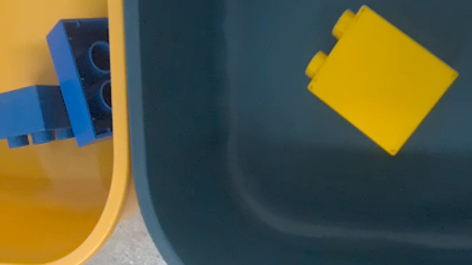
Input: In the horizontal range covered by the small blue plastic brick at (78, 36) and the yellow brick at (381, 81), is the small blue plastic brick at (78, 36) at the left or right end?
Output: left
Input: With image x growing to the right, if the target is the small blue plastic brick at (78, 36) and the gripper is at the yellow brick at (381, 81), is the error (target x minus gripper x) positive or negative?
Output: negative
